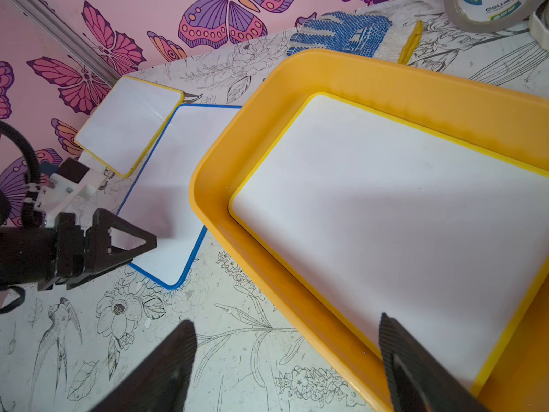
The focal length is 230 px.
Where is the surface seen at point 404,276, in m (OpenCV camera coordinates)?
(0.124, 0.063, 0.213)

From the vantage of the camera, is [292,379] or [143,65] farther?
[143,65]

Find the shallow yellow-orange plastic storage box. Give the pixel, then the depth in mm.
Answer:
(427, 96), 230 mm

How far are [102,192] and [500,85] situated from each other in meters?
0.675

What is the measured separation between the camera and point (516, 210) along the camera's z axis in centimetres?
19.5

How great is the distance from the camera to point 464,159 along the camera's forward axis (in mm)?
225

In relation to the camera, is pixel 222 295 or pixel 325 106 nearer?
pixel 222 295

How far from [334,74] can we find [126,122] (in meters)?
0.500

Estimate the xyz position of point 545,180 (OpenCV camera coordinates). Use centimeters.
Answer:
(24.4, -2.1, 19.3)

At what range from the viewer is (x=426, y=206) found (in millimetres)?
226

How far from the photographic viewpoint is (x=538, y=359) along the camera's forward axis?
0.488 feet

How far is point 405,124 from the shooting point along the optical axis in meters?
0.263

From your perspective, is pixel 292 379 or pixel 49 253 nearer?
pixel 292 379

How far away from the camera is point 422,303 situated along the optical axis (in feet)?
0.658

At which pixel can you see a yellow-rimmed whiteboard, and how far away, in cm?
(408, 221), 22.8 cm

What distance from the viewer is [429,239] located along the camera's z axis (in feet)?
0.705

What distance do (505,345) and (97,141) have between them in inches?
30.24

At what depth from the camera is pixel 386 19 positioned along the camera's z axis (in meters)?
0.350

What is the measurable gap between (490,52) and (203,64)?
0.518 metres
